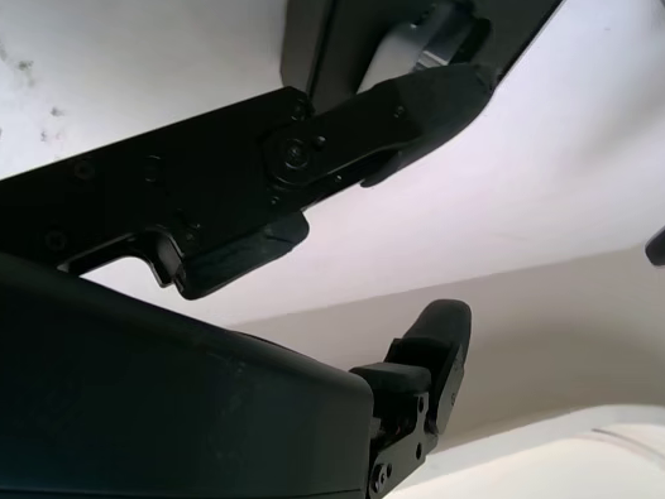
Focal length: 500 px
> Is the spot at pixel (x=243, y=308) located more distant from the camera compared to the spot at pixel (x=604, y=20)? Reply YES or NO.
YES
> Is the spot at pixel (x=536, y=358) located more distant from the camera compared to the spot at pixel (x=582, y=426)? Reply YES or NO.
YES
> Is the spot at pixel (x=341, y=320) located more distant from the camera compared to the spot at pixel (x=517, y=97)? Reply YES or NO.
YES
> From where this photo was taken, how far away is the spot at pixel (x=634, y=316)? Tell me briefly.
1.049 metres or so.
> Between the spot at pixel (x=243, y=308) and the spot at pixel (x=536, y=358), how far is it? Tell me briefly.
Estimated: 0.729 metres.
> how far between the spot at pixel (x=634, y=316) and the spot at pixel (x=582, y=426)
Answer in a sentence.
The distance is about 0.346 metres.
